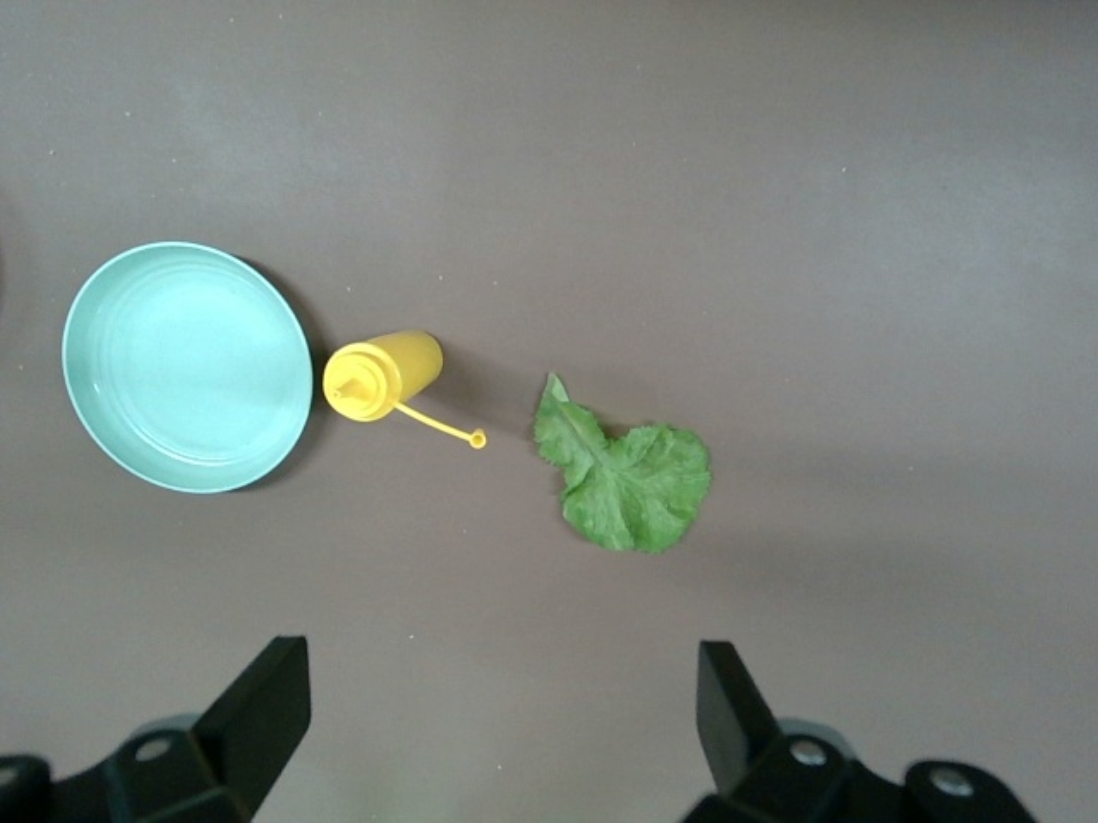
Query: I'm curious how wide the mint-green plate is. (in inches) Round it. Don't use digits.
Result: eight inches
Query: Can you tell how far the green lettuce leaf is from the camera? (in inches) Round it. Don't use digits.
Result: twenty-one inches
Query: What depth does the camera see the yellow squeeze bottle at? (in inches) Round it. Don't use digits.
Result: fifteen inches
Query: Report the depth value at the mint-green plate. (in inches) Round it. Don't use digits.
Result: twenty-one inches
